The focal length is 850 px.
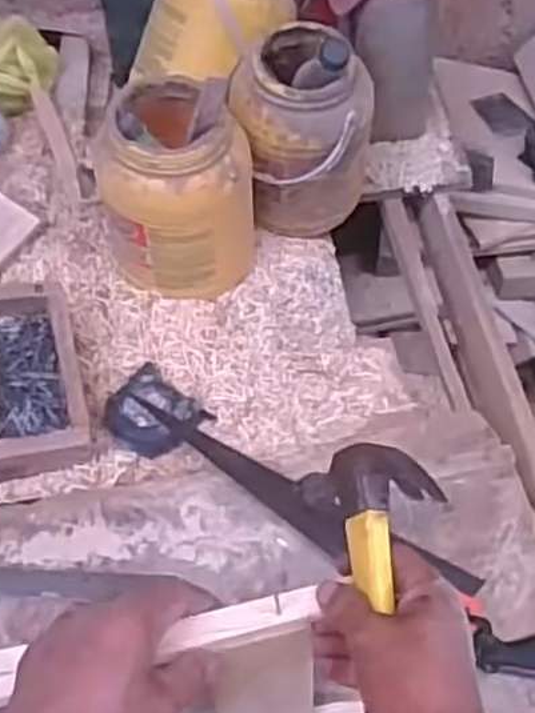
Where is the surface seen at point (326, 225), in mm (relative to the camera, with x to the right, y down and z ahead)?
(72, -157, 1026)

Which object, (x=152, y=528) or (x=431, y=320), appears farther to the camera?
(x=431, y=320)

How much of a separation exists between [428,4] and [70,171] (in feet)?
1.511

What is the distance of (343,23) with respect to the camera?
104.9 cm

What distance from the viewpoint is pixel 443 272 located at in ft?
3.652

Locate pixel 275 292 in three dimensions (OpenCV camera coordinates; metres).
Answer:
(0.010, -0.074, 0.998)

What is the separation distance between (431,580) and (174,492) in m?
0.397

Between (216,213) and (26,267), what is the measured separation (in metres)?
0.248

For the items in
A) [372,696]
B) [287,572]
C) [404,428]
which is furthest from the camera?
[404,428]

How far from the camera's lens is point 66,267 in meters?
0.987

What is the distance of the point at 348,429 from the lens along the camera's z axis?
0.903 m

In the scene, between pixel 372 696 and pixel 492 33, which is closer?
pixel 372 696

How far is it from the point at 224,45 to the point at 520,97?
0.623 metres

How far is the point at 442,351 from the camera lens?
992 millimetres

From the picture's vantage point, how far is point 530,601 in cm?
76.3

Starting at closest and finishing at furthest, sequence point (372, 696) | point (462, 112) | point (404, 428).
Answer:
point (372, 696) < point (404, 428) < point (462, 112)

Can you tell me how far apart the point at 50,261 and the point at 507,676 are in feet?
2.162

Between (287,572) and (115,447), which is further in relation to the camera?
(115,447)

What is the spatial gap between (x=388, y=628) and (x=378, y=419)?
1.490 ft

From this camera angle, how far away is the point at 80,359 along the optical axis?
935 mm

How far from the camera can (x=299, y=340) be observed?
96.8cm

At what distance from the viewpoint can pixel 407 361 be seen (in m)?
1.424

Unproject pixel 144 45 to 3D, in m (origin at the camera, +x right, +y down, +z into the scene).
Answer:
(-0.146, -0.373, 1.056)
